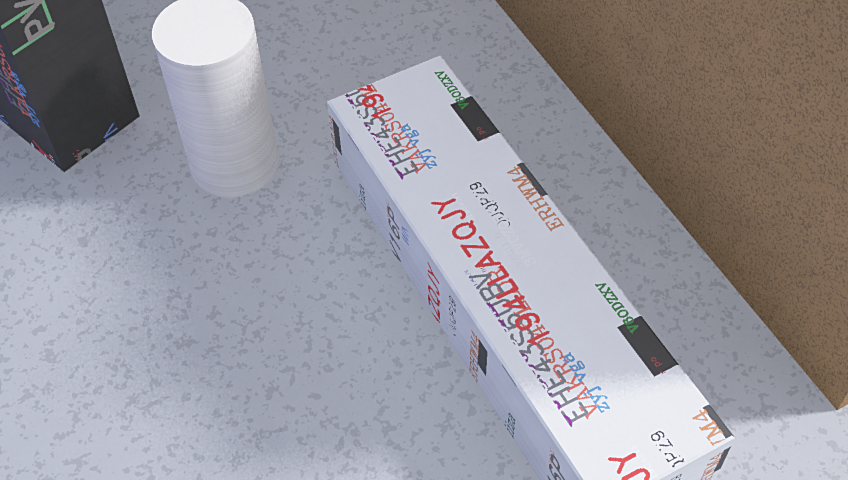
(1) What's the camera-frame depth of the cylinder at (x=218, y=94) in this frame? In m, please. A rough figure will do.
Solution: From the viewpoint of this photo, the cylinder at (x=218, y=94) is 0.39 m away.
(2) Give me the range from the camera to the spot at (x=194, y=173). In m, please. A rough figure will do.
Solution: The camera is separated from the spot at (x=194, y=173) by 0.43 m.
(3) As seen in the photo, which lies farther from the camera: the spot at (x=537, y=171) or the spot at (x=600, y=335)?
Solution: Ranking the spot at (x=537, y=171) and the spot at (x=600, y=335) by depth, the farther comes out as the spot at (x=537, y=171).
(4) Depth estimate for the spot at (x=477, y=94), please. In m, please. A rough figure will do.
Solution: The spot at (x=477, y=94) appears at a camera distance of 0.46 m.
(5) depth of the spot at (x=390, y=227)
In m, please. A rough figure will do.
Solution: The spot at (x=390, y=227) appears at a camera distance of 0.41 m.
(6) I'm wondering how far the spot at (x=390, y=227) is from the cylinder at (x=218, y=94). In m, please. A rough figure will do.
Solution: From the cylinder at (x=218, y=94) to the spot at (x=390, y=227) it is 0.08 m.
